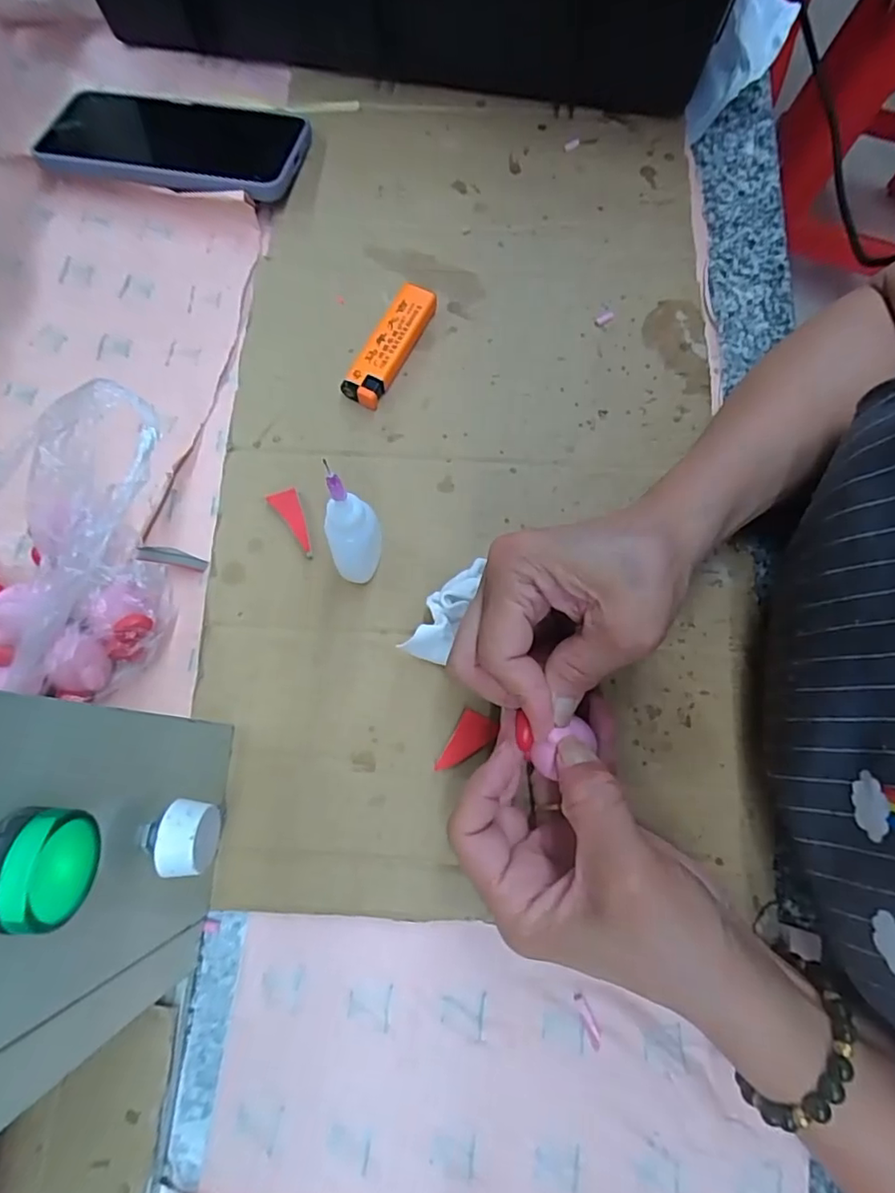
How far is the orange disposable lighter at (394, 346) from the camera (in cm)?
33.7
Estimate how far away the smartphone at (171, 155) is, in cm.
36.6
